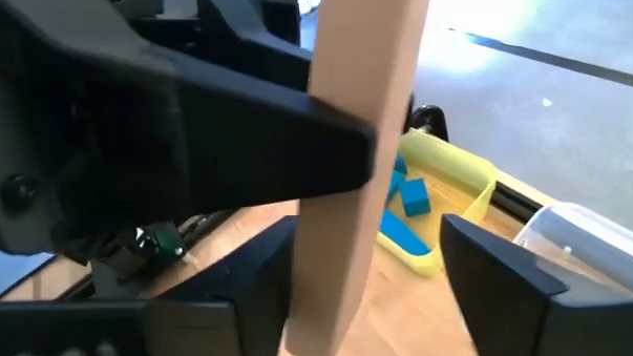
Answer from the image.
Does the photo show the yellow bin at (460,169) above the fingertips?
yes
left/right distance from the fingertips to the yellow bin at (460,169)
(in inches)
right 4.8 in
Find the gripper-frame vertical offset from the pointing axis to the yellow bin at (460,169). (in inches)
down 3.1 in
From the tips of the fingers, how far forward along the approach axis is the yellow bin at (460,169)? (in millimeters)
about 260 mm
